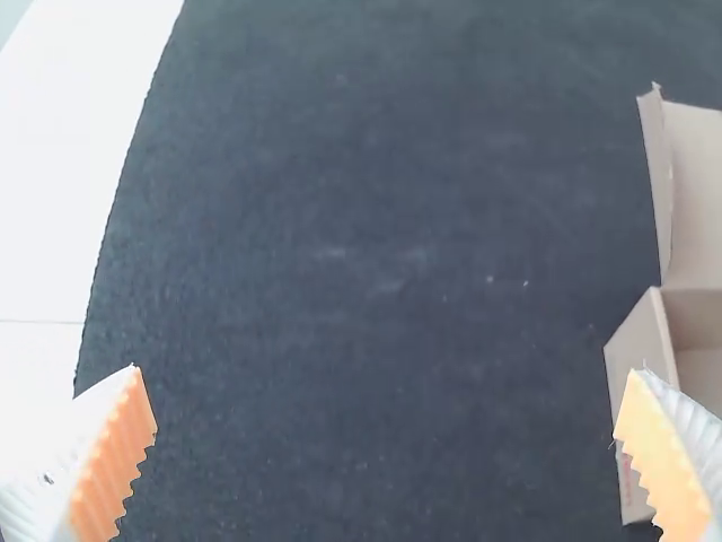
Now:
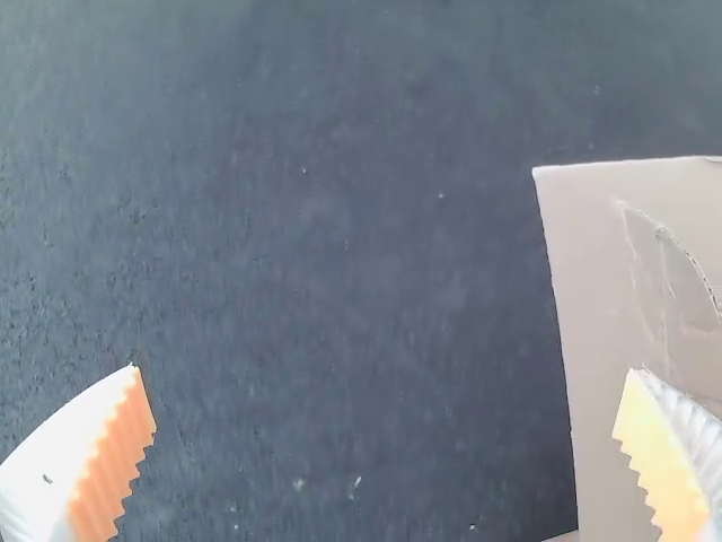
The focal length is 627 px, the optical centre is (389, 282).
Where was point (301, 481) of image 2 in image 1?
[491, 277]
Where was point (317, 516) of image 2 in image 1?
[498, 299]
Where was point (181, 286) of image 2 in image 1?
[425, 162]
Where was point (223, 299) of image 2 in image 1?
[452, 174]
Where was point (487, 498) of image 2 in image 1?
[601, 311]
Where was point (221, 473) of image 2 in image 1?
[440, 264]
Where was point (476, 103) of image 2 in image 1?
[607, 107]
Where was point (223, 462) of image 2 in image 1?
[443, 258]
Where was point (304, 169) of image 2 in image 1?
[504, 119]
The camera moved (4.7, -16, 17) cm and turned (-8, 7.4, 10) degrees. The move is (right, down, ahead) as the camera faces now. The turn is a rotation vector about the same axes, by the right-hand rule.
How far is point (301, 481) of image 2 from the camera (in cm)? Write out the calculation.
In image 1: (491, 277)
Lens distortion: too large to triangulate
Estimated depth ≈ 26.3 cm
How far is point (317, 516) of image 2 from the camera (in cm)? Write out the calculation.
In image 1: (498, 299)
Lens distortion: too large to triangulate
Estimated depth ≈ 25.7 cm
